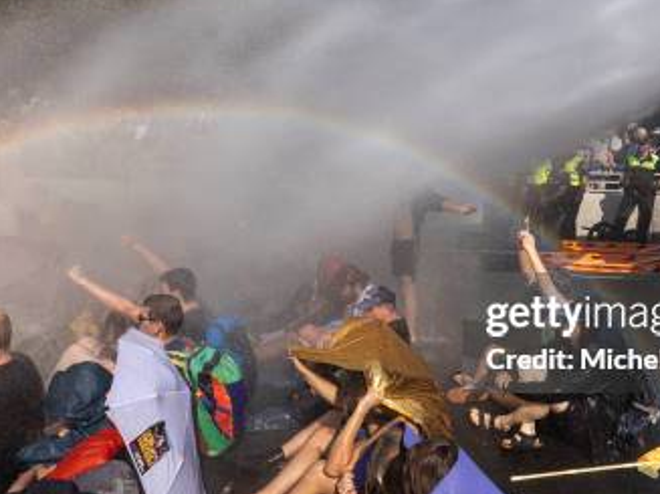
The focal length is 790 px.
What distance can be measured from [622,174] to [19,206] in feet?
32.6

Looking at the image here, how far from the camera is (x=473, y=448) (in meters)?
5.69

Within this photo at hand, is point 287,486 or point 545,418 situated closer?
point 287,486

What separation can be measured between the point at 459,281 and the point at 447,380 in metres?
2.60

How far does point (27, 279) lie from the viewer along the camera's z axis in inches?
293

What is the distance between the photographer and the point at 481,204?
11.6 meters

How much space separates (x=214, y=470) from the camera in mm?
5203

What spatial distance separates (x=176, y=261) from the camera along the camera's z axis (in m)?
9.98

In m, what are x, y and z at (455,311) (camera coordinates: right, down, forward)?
(1.37, 0.70, 8.60)

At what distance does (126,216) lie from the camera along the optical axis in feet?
35.7

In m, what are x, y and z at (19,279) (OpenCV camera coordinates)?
(-2.91, 0.30, 7.49)

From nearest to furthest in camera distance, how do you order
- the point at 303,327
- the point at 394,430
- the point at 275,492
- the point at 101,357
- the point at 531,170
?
the point at 394,430
the point at 275,492
the point at 101,357
the point at 303,327
the point at 531,170

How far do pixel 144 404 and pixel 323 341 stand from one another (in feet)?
7.99

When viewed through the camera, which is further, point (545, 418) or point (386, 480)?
point (545, 418)

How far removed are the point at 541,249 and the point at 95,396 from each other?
6744mm

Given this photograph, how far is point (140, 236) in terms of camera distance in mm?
10224

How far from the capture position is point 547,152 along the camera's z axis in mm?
12291

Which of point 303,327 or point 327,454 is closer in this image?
point 327,454

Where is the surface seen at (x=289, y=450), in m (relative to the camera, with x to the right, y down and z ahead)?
(-0.23, 1.16, 4.57)

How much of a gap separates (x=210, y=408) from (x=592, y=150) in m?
12.8

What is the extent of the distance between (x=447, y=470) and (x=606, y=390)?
10.3ft

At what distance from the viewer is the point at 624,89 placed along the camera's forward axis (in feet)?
29.4

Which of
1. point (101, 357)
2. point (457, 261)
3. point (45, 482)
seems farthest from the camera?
point (457, 261)
